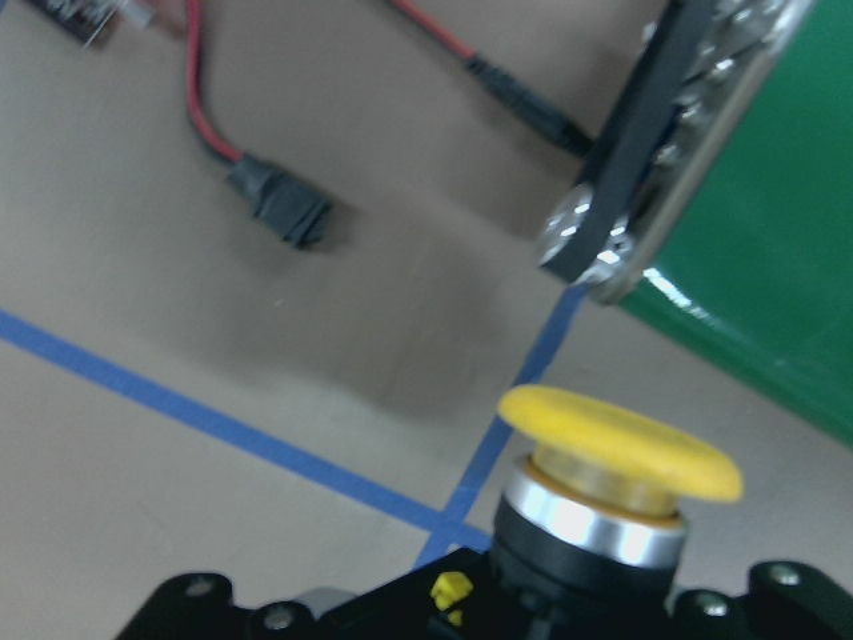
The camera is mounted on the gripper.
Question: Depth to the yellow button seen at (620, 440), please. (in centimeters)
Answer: It's 11.9 centimeters away.

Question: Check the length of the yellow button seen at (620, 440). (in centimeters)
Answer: Around 5.0 centimeters long.

